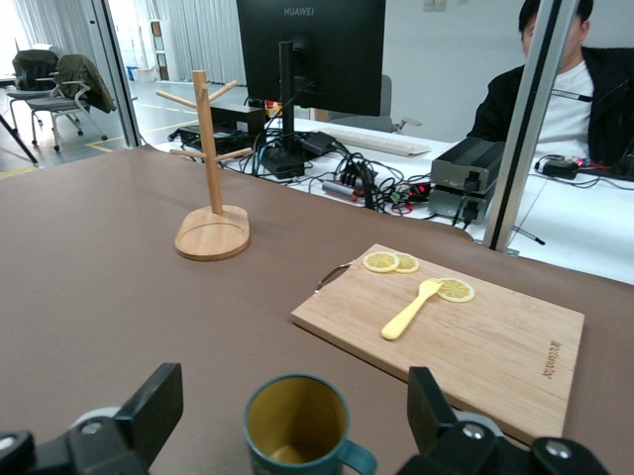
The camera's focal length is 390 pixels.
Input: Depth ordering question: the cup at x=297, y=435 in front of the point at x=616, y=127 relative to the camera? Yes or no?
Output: Yes.
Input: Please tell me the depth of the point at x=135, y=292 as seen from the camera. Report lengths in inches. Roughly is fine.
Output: 23 inches.
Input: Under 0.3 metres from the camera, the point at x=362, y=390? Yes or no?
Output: No.
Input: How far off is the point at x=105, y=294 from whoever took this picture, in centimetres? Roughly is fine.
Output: 58 centimetres.
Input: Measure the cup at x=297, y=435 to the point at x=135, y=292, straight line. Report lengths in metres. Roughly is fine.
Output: 0.36 metres.
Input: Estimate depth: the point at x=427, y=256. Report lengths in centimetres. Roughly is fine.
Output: 66 centimetres.
